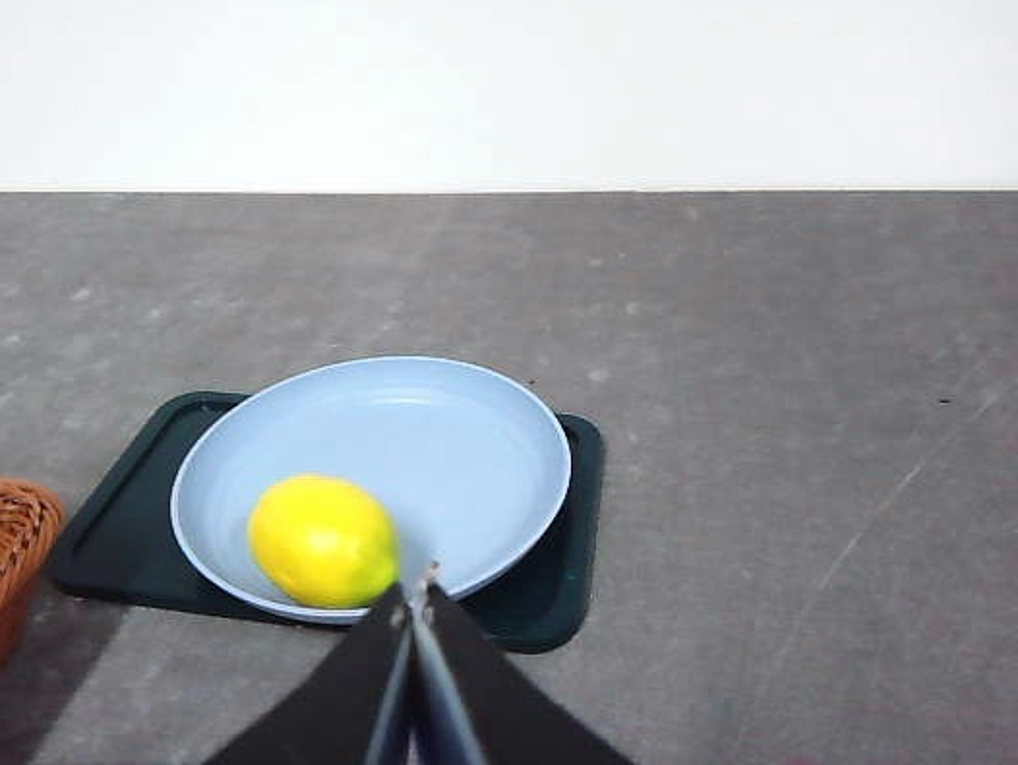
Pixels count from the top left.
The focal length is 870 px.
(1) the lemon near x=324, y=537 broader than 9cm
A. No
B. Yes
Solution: A
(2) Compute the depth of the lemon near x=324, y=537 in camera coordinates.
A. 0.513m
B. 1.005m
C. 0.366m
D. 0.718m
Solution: C
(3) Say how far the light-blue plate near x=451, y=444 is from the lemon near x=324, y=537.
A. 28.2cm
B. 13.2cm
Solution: B
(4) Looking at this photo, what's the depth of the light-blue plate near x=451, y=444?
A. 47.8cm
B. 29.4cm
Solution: A
